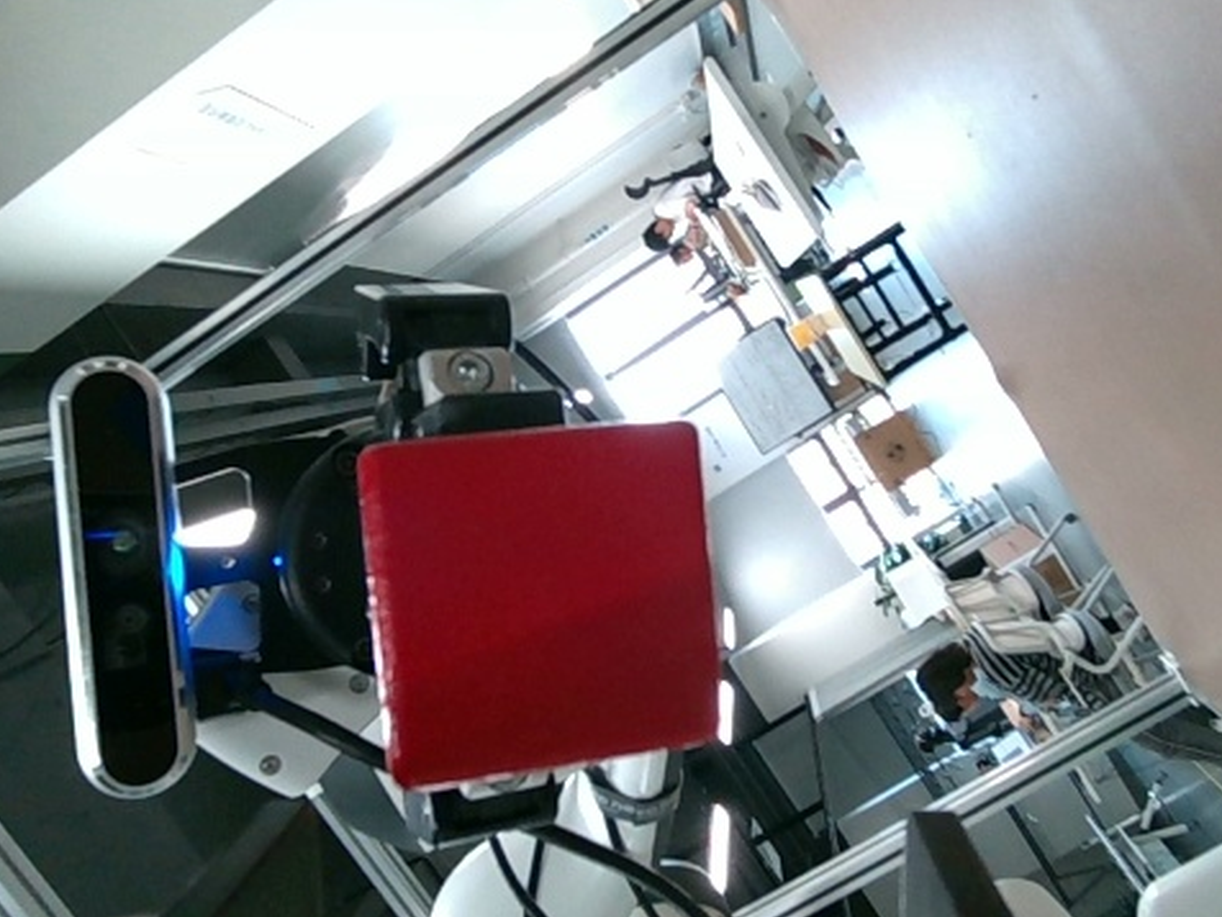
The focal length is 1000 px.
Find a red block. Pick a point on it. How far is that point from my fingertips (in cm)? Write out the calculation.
Where the fingertips would meet: at (621, 831), depth ≈ 16.4 cm
Red block: at (540, 579), depth ≈ 19.3 cm
Forward = object depth − fingertip depth = 19.3 − 16.4 = 2.9 cm
Right of the fingertips ≈ -1.8 cm
Down from the fingertips ≈ -3.8 cm
Straight-line distance = √(forward² + right² + down²) = √(2.9² + (-1.8)² + (-3.8)²) = 5.1 cm
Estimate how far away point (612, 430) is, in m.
0.198
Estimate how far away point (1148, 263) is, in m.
0.678
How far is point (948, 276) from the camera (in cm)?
124.1
